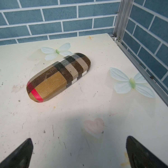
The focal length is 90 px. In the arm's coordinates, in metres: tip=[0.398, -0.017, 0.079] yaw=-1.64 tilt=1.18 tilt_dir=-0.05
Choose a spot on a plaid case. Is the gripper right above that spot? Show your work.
Plaid case: pixel (58, 77)
Where the gripper would land: (78, 153)
Error right in the image ≈ -0.041 m
Error up in the image ≈ 0.122 m
Image right, in the arm's axes = (cos(yaw), sin(yaw)) = (cos(-1.64), sin(-1.64)) = (-0.069, -0.998)
Image up, in the arm's axes = (-sin(yaw), cos(yaw)) = (0.998, -0.069)
Move = error right × image right + error up × image up = -0.041 × (-0.069, -0.998) + 0.122 × (0.998, -0.069) = (0.125, 0.033) m
Goal = tip + move = (0.398, -0.017) + (0.125, 0.033) = (0.523, 0.016) m
Length of the move = √(0.125² + 0.033²) = 0.129 m
Lined up (within 0.02 m)? 0.129 ≥ 0.02, so no
